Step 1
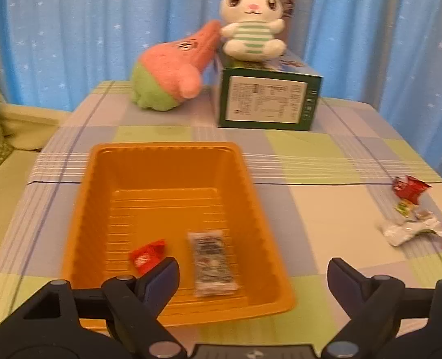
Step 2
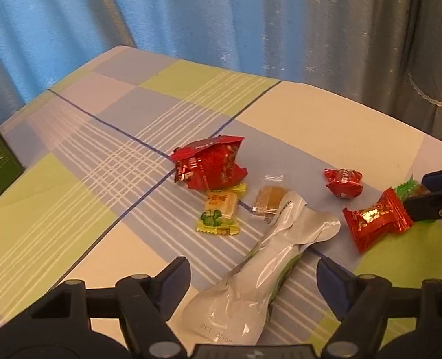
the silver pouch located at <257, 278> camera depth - 17.0 cm.
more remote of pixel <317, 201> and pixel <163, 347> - Pixel <317, 201>.
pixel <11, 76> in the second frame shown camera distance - 48.9 cm.
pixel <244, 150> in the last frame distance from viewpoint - 27.6 cm.
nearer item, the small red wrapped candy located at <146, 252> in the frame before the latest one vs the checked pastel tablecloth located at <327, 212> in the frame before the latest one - The small red wrapped candy.
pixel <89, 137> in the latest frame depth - 34.0 cm.
